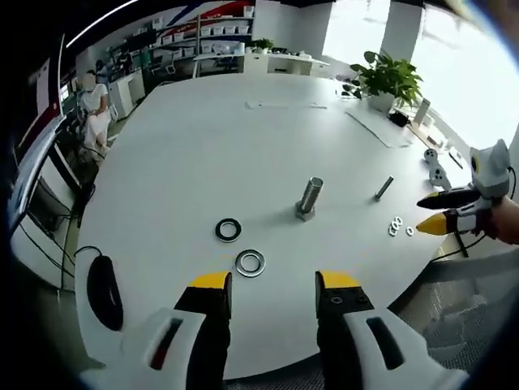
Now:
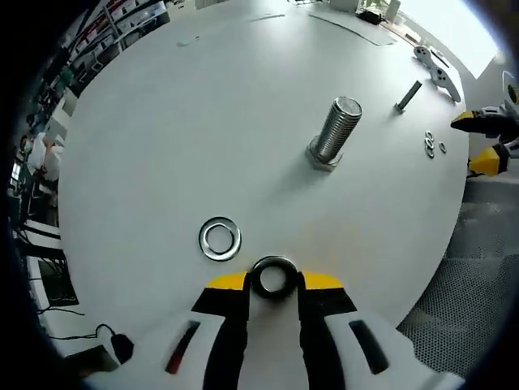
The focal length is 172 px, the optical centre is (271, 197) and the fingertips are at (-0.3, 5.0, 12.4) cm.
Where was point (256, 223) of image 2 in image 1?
[252, 231]
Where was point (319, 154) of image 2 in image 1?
[301, 208]
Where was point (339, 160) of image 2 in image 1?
[313, 216]
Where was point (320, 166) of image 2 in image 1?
[300, 215]
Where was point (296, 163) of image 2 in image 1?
[285, 210]
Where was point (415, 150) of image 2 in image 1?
[379, 227]
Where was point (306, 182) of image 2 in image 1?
[288, 222]
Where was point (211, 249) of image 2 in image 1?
[222, 234]
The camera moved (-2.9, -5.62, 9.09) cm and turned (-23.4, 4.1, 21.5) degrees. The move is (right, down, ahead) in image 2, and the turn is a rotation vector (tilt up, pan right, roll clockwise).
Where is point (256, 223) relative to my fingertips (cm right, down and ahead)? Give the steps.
In image 1: (252, 231)
Lens distortion: small
Without the rotation = (252, 231) rotated by (23.4, -4.1, -21.5) degrees = (240, 168)
Shift in y = 168 - 223 = -55 px
Pixels from centre = 168 - 197 = -29 px
Depth = (focal length · move down - pixels from centre · move ahead) / shift = (172 · (-5.62) - (-29) · 9.09) / (-55) = (-966.64 - (-263.61)) / (-55) = -703.03 / (-55) = 12.8 cm
Right of the camera = (x - centre x) · depth / focal length = (256 - 271) · 12.8 / 172 = -1.1 cm
Down from the camera = (y - centre y) · depth / focal length = (223 - 197) · 12.8 / 172 = 1.9 cm
From the fingertips = (right, down, depth) - fingertips = (-1.1, 1.9, 12.8) - (-0.3, 5.0, 12.4) = (-0.8, -3.1, 0.4) cm
Would the fingertips close on that exact spot? no
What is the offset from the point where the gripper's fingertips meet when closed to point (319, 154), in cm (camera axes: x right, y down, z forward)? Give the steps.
In image 1: (301, 208)
Lens distortion: small
Without the rotation = (301, 208) rotated by (23.4, -4.1, -21.5) degrees = (279, 127)
Shift in x = 279 - 319 = -40 px
Pixels from centre = 279 - 271 = 8 px
Depth = (focal length · move right - pixels from centre · move ahead) / shift = (172 · (-2.9) - 8 · 9.09) / (-40) = (-498.8 - 72.72) / (-40) = -571.52 / (-40) = 14.3 cm
Right of the camera ≈ 4.3 cm
Down from the camera ≈ -3.7 cm
From the fingertips = (right, down, depth) - fingertips = (4.3, -3.7, 14.3) - (-0.3, 5.0, 12.4) = (4.6, -8.7, 1.9) cm
Would the fingertips close on that exact spot? no
